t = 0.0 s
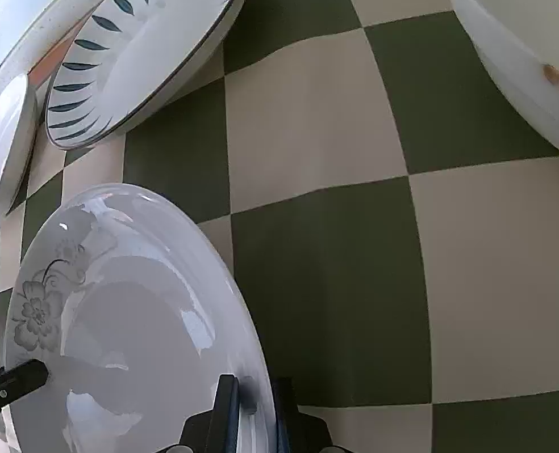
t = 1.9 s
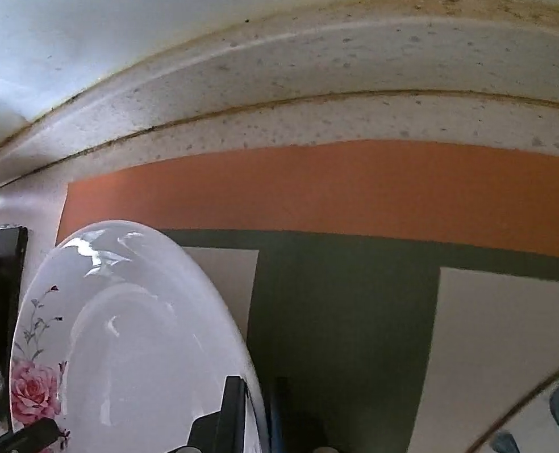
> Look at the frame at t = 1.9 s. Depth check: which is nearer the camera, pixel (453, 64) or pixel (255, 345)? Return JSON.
{"value": "pixel (453, 64)"}
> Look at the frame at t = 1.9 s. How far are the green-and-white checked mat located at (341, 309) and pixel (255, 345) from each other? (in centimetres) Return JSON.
{"value_cm": 3.9}
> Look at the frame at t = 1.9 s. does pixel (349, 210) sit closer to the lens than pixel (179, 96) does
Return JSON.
{"value": true}
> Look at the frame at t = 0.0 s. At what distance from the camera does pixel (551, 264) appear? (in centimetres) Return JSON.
{"value_cm": 9.1}
